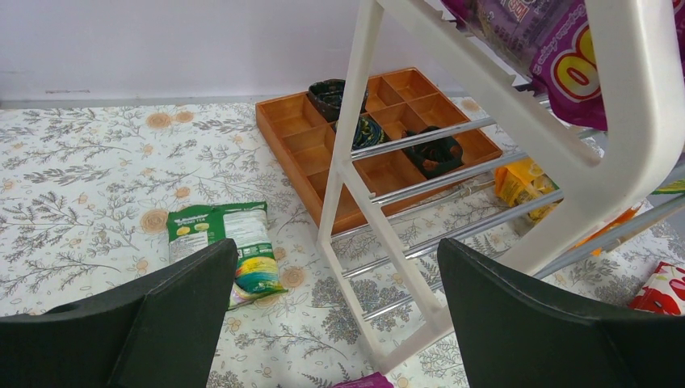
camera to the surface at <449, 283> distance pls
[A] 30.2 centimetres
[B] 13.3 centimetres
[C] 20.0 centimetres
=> [B]
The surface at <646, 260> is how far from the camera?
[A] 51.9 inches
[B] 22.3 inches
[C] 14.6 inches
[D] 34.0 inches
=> [B]
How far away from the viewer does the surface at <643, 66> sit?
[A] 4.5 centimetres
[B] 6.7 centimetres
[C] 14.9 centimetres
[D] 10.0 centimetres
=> [D]
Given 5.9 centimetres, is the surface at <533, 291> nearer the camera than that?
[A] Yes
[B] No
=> [B]
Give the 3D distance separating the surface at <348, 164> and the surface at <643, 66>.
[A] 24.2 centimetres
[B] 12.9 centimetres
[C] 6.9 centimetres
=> [A]
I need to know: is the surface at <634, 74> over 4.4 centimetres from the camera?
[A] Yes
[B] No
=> [A]
